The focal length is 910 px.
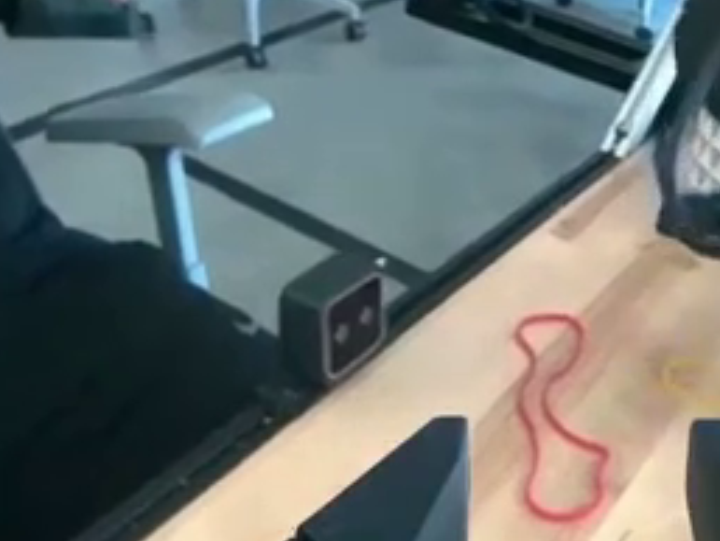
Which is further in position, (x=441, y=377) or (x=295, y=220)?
(x=295, y=220)

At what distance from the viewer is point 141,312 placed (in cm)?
70.5

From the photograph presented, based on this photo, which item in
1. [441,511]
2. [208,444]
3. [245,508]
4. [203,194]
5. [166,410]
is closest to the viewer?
[441,511]

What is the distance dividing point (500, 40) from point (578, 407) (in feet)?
1.527

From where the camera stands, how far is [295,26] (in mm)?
3025

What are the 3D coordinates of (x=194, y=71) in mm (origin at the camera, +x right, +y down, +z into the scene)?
(-449, -556, 2704)

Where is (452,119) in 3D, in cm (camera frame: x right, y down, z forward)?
(26.4, -41.9, 255.7)

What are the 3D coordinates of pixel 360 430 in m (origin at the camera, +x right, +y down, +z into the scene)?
(0.001, 0.073, 0.418)

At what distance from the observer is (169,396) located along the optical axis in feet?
2.091

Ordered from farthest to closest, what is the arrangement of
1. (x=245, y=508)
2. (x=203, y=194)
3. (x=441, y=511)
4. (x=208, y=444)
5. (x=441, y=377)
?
1. (x=203, y=194)
2. (x=441, y=377)
3. (x=208, y=444)
4. (x=245, y=508)
5. (x=441, y=511)

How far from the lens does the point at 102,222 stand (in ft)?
6.607

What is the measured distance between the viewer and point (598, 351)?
18.50 inches

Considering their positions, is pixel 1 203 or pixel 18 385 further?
pixel 1 203

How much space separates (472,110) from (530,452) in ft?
7.444

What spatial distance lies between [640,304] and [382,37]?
2.615 m

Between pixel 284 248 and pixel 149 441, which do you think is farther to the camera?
pixel 284 248

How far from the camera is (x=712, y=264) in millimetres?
544

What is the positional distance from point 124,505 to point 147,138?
1.710ft

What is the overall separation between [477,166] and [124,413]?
1802mm

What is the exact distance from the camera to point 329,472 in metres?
0.397

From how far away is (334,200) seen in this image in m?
2.169

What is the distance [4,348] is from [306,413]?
320 mm

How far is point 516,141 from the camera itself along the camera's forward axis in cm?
246.7
